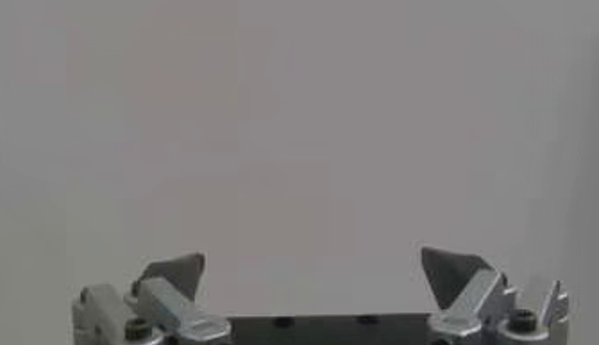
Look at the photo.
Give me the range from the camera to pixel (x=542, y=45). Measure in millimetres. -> Somewhere near 709 millimetres.
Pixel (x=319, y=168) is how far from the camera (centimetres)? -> Maybe 66.6 centimetres.
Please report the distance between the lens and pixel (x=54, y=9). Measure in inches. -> Roughly 25.7 inches from the viewpoint.
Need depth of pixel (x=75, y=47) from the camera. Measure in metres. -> About 0.653 metres.
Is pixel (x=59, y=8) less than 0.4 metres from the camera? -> no
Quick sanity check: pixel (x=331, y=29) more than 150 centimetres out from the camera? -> no
